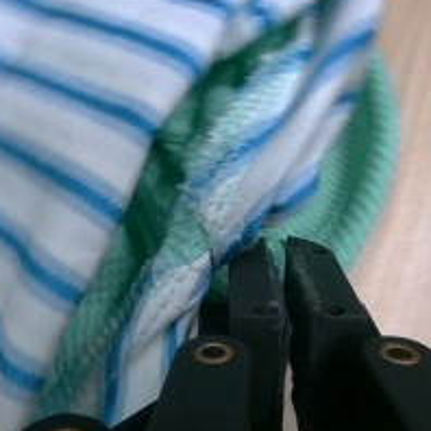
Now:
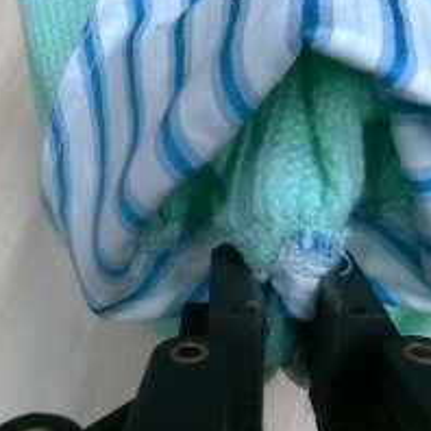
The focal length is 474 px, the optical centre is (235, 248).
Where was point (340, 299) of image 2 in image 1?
on the gripper
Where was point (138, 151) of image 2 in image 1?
moved
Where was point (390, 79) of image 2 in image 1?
moved
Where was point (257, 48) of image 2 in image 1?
moved
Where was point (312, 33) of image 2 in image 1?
moved
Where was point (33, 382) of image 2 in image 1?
out of view
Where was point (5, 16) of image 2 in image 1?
out of view
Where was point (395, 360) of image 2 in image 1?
on the gripper
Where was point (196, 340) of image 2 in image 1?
on the gripper
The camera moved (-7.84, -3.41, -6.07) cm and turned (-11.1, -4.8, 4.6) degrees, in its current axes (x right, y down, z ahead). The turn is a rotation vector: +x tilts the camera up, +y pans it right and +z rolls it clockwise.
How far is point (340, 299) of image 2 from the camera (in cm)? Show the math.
Match in image 1: it moves with the camera, so can't triangulate
Estimated depth: about 8.1 cm
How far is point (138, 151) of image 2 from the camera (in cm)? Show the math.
Match in image 1: it moved, so can't triangulate
Estimated depth: about 8.4 cm
